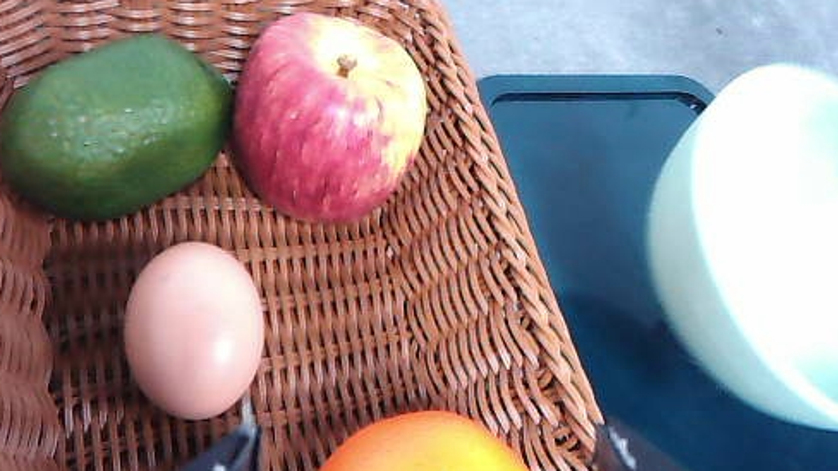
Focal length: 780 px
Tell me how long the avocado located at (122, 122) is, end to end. 8.1 centimeters
